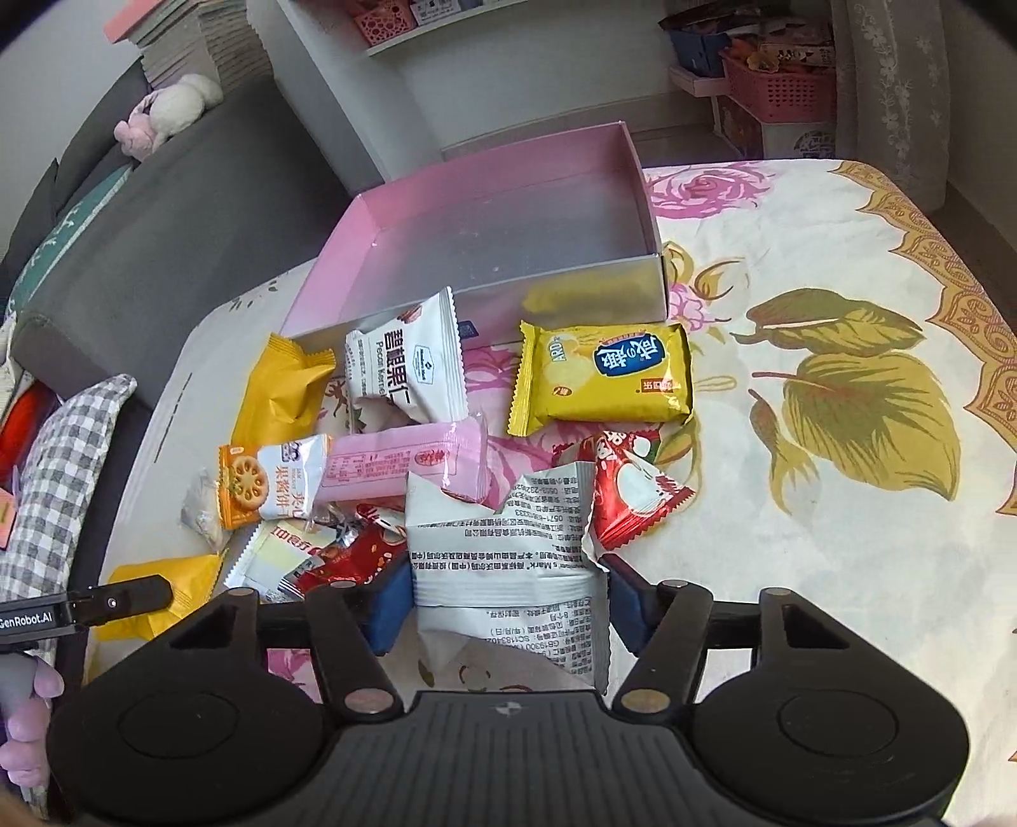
Looking at this picture, how long is the yellow packet seen at x=609, y=371 (m)? Answer: 0.09
Which lies at the greater depth: the pink basket seen at x=778, y=98 or the yellow packet seen at x=609, y=371? Answer: pink basket
Which of these two is further from the camera: the white packet seen at x=407, y=363, the pink box seen at x=541, y=231? Answer: pink box
